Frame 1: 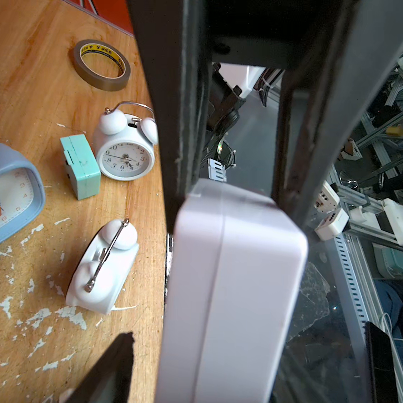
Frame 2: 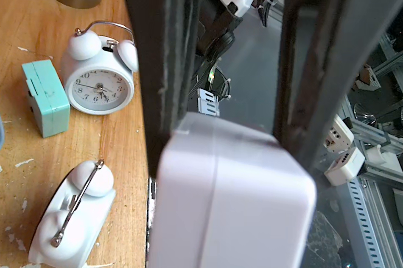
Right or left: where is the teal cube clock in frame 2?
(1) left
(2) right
(1)
